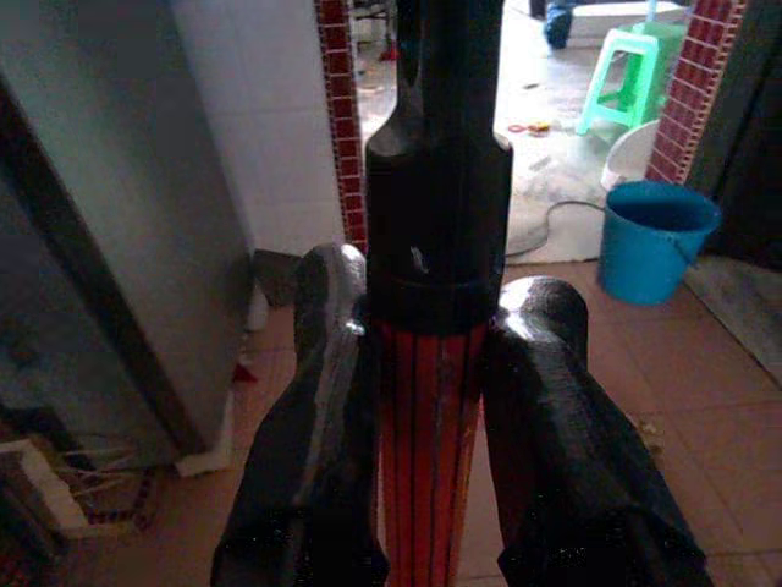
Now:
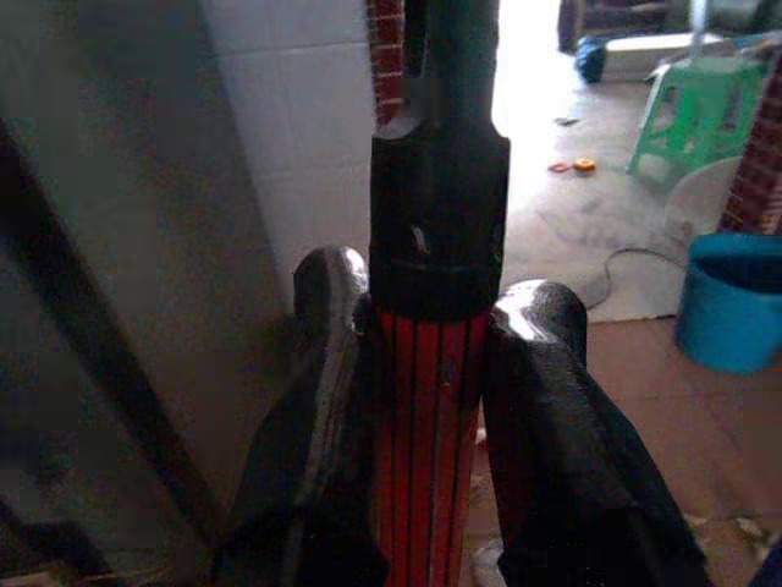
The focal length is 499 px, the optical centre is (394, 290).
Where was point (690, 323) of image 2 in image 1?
[609, 263]
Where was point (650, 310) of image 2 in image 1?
[579, 253]
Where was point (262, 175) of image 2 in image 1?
[218, 120]
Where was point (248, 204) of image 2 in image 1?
[204, 146]
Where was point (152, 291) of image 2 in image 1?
[109, 202]
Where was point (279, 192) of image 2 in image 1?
[234, 137]
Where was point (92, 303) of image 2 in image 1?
[56, 201]
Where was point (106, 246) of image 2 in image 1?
[67, 156]
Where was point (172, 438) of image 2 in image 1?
[130, 327]
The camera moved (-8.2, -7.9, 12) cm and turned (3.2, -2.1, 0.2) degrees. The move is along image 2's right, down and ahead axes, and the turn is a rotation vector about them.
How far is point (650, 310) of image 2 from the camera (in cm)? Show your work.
Same point in image 1: (579, 253)
Lens distortion: small
With the camera's turn undone = (579, 253) rotated by (-3.2, 2.1, -0.2) degrees = (599, 280)
Disparity in x = 599 - 650 = -51 px
Pixels from centre = 599 - 394 = 205 px
Depth = (focal length · move right - pixels from centre · move ahead) / disparity = (499 · (-8.2) - 205 · 12) / (-51) = (-4091.8 - 2460) / (-51) = -6551.8 / (-51) = 128.5 cm
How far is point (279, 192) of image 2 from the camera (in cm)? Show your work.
Same point in image 1: (234, 137)
Lens distortion: small
With the camera's turn undone = (234, 137) rotated by (-3.2, 2.1, -0.2) degrees = (256, 169)
Disparity in x = 256 - 279 = -23 px
Pixels from centre = 256 - 394 = -138 px
Depth = (focal length · move right - pixels from centre · move ahead) / disparity = (499 · (-8.2) - (-138) · 12) / (-23) = (-4091.8 - (-1656)) / (-23) = -2435.8 / (-23) = 105.9 cm
